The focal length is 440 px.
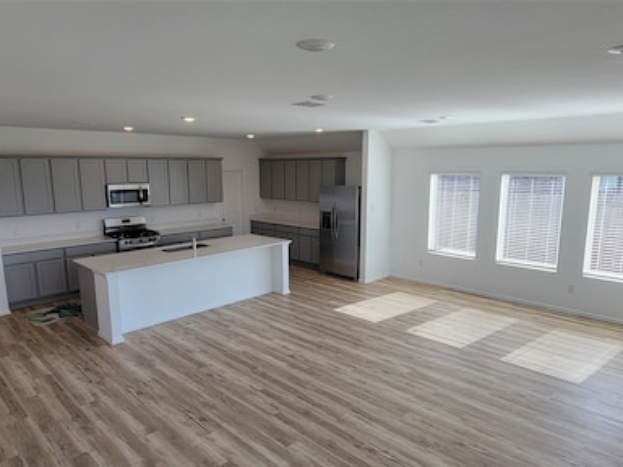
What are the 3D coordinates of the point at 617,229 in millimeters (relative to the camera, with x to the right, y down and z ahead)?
(3794, -49, 5467)

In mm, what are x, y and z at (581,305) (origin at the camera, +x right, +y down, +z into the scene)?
(3550, 949, 5793)

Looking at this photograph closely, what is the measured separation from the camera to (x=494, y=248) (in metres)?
6.50

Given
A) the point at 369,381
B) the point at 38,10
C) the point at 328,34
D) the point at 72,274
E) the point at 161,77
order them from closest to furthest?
the point at 38,10, the point at 328,34, the point at 161,77, the point at 369,381, the point at 72,274

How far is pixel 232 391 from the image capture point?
388 cm

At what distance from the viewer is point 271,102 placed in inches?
152

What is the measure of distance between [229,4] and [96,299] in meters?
4.41

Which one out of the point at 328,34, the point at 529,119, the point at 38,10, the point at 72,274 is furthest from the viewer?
the point at 72,274

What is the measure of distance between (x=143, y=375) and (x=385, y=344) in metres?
2.48

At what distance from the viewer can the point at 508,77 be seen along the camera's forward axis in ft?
9.10

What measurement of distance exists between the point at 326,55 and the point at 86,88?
191 cm

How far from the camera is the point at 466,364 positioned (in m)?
4.37

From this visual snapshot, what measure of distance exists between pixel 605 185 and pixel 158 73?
5376mm

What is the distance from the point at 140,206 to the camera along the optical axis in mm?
7519

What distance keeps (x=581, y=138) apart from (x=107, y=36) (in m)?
5.38

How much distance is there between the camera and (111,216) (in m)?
7.34

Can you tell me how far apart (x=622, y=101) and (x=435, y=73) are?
7.06ft

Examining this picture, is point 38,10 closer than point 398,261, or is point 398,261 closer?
point 38,10

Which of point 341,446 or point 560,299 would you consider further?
point 560,299

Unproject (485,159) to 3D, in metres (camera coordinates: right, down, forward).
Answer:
(2.53, -1.07, 6.40)

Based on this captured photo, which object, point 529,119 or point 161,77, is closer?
point 161,77

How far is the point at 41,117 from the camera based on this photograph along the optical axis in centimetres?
504

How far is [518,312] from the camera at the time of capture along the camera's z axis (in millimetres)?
5912
